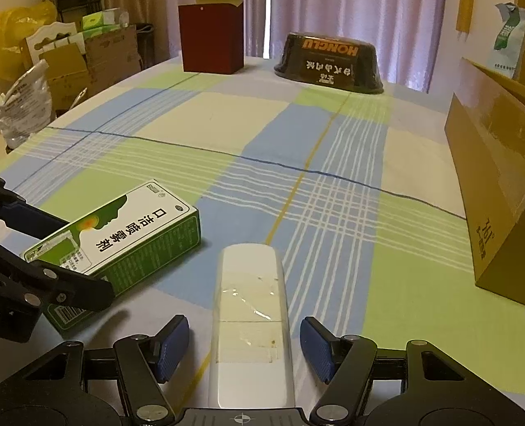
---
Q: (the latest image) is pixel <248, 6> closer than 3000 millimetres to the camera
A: Yes
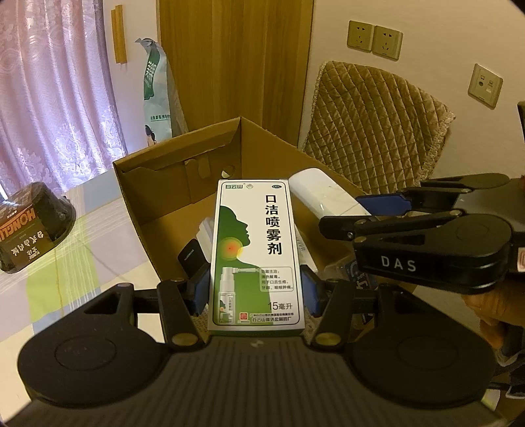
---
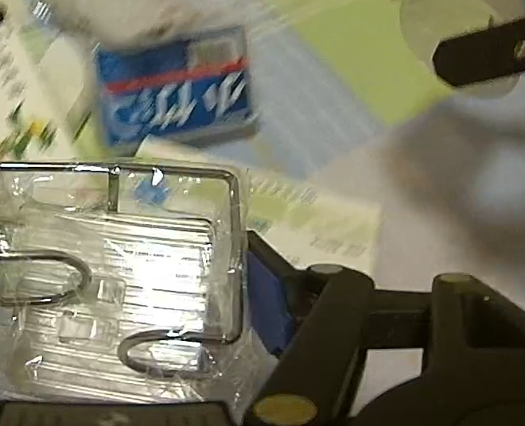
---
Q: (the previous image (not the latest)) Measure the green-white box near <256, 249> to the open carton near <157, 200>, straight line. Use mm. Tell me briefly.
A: My estimate is 260 millimetres.
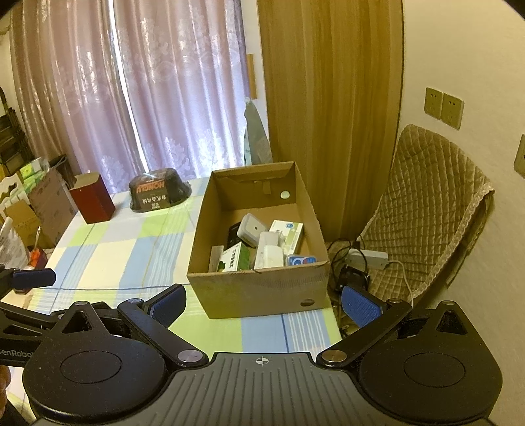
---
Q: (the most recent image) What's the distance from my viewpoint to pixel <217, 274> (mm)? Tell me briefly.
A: That's 339 millimetres.
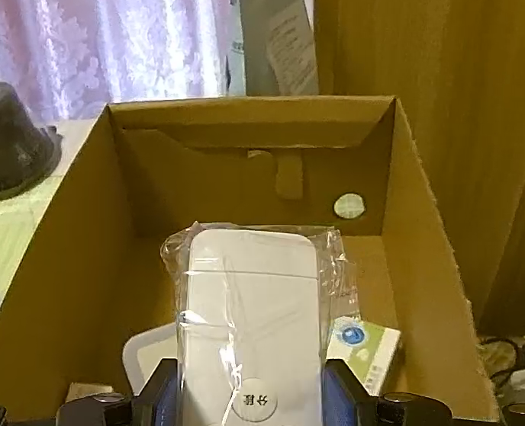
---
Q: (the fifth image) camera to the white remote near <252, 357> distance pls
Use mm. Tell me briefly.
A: I'd estimate 141 millimetres.
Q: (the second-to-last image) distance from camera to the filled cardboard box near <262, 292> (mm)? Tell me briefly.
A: It's 368 millimetres away.
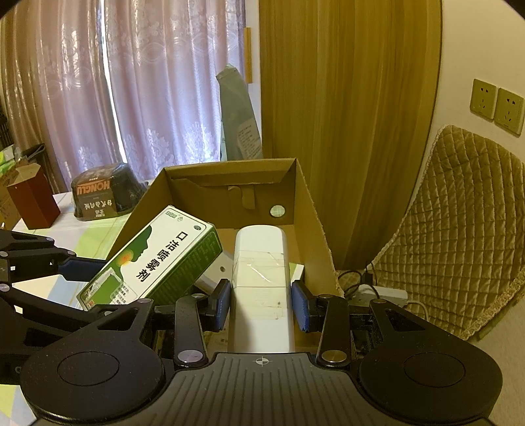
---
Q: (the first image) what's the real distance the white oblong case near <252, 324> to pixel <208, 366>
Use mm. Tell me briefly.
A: Best guess: 31 millimetres.
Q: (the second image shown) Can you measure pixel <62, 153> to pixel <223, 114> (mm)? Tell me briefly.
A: I'd say 1008 millimetres.
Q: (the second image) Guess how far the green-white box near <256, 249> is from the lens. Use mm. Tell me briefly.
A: About 147 millimetres from the camera.
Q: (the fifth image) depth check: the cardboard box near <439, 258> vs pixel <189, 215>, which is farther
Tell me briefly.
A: Probably pixel <189, 215>.
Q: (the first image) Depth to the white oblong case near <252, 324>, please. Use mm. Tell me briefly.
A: Maybe 133 millimetres.
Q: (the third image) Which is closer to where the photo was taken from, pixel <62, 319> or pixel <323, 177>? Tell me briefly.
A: Pixel <62, 319> is the nearer one.
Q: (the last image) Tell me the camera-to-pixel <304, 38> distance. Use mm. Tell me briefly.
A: Close to 412 millimetres.
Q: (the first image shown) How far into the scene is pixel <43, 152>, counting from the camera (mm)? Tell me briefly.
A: It's about 322 millimetres away.
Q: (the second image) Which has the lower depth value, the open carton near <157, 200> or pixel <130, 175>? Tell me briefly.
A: It looks like pixel <130, 175> is nearer.
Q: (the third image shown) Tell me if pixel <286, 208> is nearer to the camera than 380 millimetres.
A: Yes
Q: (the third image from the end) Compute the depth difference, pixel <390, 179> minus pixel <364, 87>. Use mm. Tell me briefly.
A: By about 106 millimetres.
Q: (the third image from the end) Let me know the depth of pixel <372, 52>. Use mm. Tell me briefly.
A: The camera is 591 millimetres from pixel <372, 52>.
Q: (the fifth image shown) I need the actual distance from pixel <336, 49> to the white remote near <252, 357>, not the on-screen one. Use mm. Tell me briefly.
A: 521 millimetres
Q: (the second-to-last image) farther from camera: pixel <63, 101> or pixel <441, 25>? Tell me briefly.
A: The farther one is pixel <63, 101>.
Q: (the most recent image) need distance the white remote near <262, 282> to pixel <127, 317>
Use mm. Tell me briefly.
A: My estimate is 83 millimetres.
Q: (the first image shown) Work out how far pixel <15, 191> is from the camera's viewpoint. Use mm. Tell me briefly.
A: The camera is 257 millimetres from pixel <15, 191>.
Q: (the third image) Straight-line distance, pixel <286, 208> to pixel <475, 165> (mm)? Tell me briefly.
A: Around 135 millimetres.
